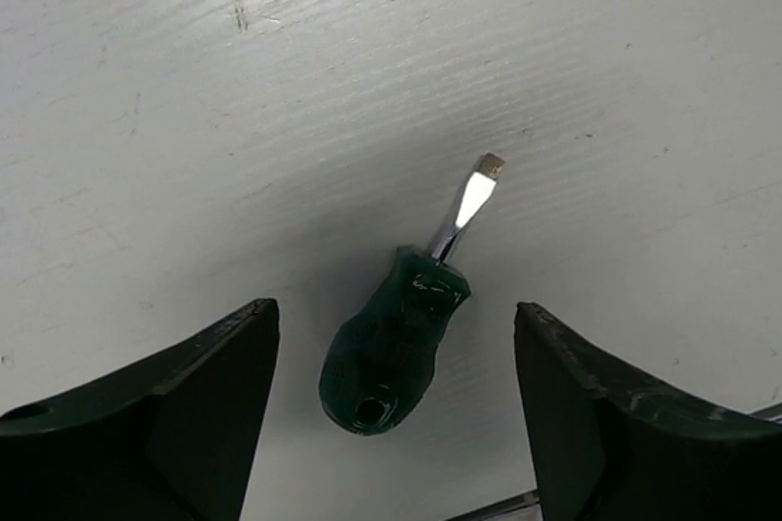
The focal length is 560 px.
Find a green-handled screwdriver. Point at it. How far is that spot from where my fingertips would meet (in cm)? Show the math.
Where the fingertips would meet: at (393, 314), depth ≈ 14.9 cm
Green-handled screwdriver: at (378, 367), depth ≈ 16.8 cm
Ahead = object depth - fingertip depth = 16.8 - 14.9 = 1.9 cm
Right of the fingertips ≈ -0.5 cm
Down from the fingertips ≈ 1.8 cm
Total distance = √(ahead² + right² + down²) = √(1.9² + (-0.5)² + 1.8²) = 2.7 cm
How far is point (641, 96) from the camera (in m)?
0.175
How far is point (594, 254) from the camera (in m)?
0.193
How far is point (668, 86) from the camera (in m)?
0.174
